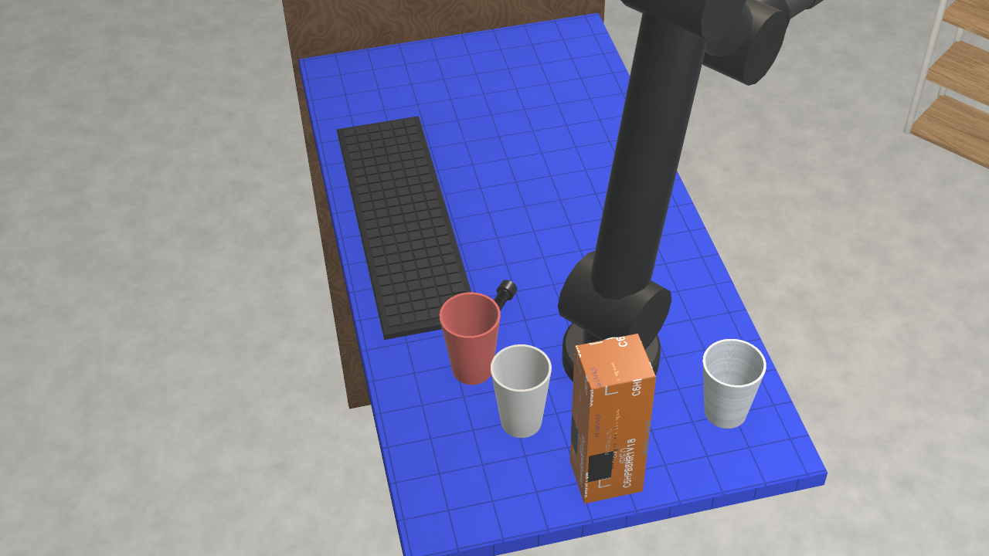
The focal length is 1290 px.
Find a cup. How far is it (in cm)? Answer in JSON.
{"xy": [521, 375], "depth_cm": 159.8}
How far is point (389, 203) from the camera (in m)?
1.874
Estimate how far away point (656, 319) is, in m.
1.593
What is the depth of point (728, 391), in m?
1.538
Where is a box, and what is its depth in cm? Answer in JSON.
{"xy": [610, 417], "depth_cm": 141.9}
